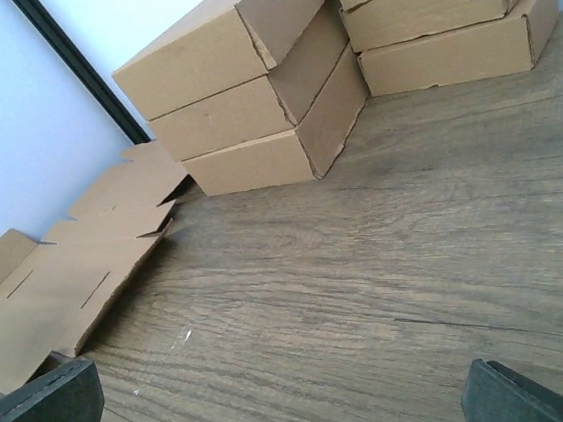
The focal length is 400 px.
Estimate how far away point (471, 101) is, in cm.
39.2
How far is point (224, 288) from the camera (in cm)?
38.3
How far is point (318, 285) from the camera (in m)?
0.32
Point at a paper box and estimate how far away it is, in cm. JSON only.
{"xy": [387, 20], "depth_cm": 43.5}
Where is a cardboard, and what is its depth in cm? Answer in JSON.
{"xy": [263, 107], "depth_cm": 39.2}
